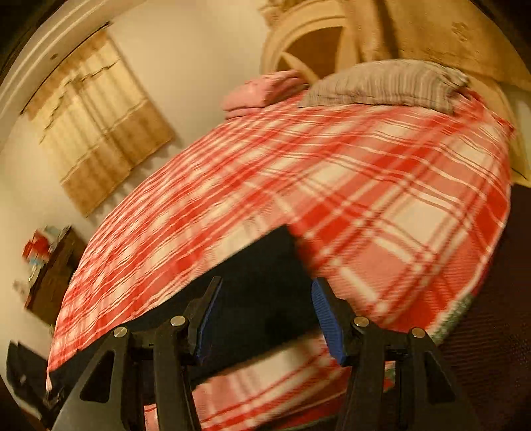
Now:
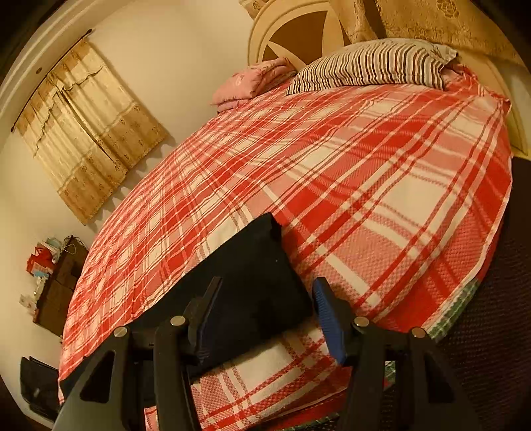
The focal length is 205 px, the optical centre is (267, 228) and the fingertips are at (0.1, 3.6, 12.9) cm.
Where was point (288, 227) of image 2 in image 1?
[302, 238]
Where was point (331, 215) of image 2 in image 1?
[344, 230]
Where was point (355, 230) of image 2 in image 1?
[366, 245]
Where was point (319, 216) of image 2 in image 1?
[332, 230]
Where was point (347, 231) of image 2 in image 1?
[359, 246]
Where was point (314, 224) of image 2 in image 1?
[328, 238]
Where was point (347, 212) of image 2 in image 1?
[359, 229]
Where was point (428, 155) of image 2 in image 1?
[434, 180]
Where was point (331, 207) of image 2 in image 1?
[344, 223]
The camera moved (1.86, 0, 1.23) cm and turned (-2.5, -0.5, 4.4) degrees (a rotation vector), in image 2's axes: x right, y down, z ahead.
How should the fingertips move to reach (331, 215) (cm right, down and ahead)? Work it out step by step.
In image 1: (344, 230)
Lens distortion: too large to triangulate
Estimated depth ≈ 16.8 cm
Right of the camera ≈ 5.5 cm
Down from the camera ≈ -1.1 cm
Offset = (right, down, depth) − fingertips = (5.5, -1.1, 16.8) − (0.1, 3.6, 12.9) = (5.4, -4.7, 3.9) cm
Between the fingers? no
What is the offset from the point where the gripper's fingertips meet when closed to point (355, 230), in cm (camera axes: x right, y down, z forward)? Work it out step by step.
In image 1: (366, 245)
Lens distortion: too large to triangulate
Estimated depth ≈ 14.3 cm
Right of the camera ≈ 6.6 cm
Down from the camera ≈ 0.1 cm
Offset = (right, down, depth) − fingertips = (6.6, 0.1, 14.3) − (0.1, 3.6, 12.9) = (6.5, -3.5, 1.4) cm
Between the fingers? no
